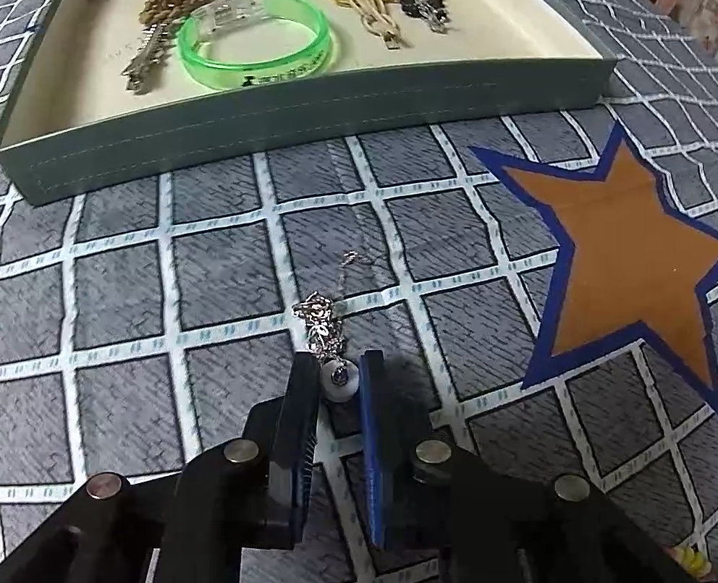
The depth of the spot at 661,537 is 0.113 metres.
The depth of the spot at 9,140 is 0.130 metres.
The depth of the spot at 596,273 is 0.159 metres.
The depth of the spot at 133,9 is 0.220 metres.
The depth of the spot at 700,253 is 0.171 metres.
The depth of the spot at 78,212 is 0.150 metres.
